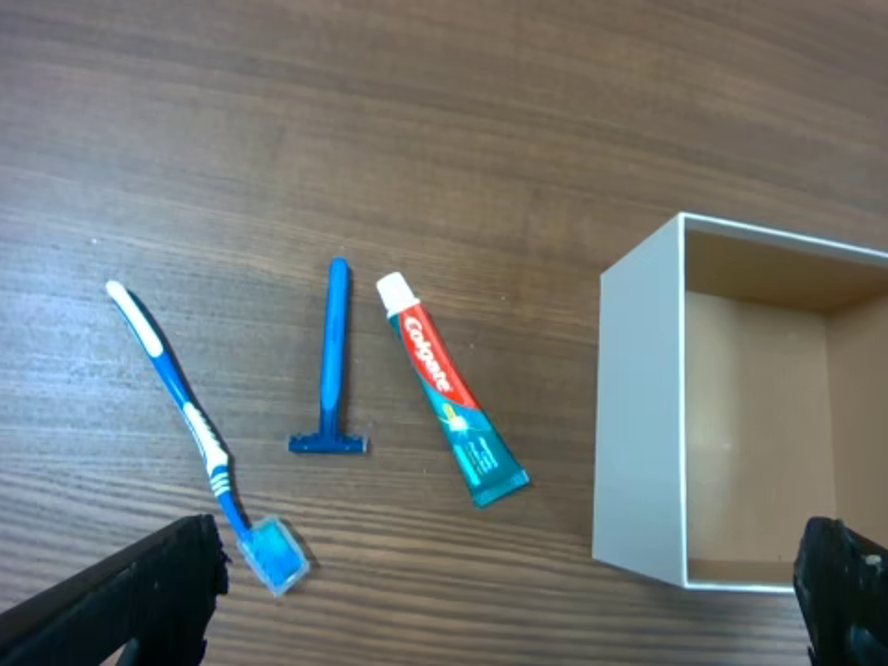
[request] sideways and vertical correction to aim the gripper at the blue toothbrush at 271,548?
[reply] 12.4 cm to the left and 16.3 cm down, roughly.
[request] How far ahead along the tool axis is the blue razor at 328,441 from the TCP?
[reply] I'd say 19.9 cm.
[request] The toothpaste tube at 496,478 within 33 cm of the fingers' ends?
[reply] Yes.
[request] Forward gap along the approach axis between gripper tips and the blue toothbrush at 271,548?
[reply] 15.8 cm more.
[request] Camera view: the blue razor at 328,441 left or right of the gripper?
[reply] Left, that's it.
